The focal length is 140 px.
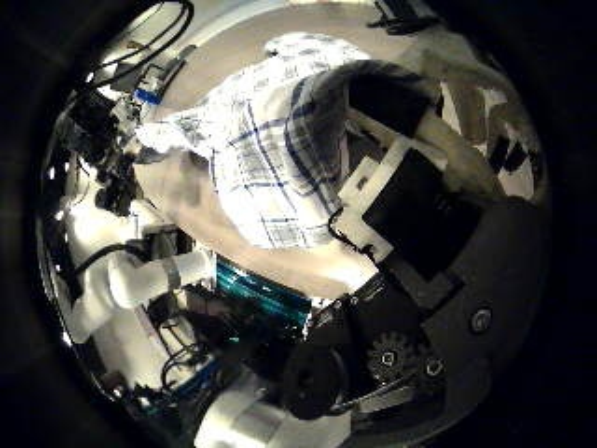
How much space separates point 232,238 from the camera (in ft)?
0.897

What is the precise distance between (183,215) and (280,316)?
39.7 cm

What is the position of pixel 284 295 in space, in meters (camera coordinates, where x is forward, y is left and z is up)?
(0.335, 0.024, -0.194)

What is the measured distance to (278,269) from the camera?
23.9cm

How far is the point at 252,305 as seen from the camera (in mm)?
371

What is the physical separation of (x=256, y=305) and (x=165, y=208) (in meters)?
0.460

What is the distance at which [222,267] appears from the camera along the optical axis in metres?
0.401

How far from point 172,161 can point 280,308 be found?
0.588 m

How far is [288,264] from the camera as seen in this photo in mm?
232

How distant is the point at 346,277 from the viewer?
7.82 inches

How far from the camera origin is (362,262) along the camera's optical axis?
0.620 ft

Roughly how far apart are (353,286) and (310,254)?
0.084 metres

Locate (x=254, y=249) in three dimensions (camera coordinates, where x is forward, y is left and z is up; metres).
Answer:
(0.255, 0.073, -0.054)

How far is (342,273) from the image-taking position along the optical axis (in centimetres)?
20.1

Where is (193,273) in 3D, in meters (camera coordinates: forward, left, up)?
(0.354, 0.305, -0.161)

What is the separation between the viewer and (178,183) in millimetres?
349

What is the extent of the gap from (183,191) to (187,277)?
0.825ft

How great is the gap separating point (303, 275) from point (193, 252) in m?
0.389
